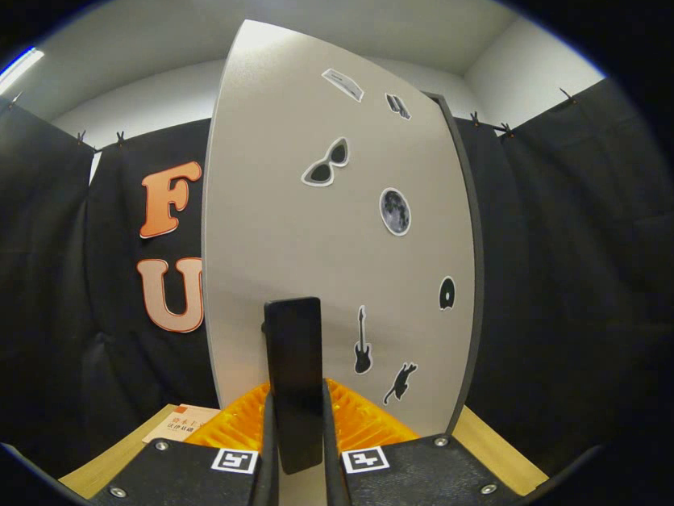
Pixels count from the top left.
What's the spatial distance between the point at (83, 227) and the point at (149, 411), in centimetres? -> 91.1 cm.
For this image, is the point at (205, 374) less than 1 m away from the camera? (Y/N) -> Y.
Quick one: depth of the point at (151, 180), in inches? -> 30.6 in.
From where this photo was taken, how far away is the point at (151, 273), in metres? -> 0.730 m.
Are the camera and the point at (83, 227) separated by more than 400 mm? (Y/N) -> Y.
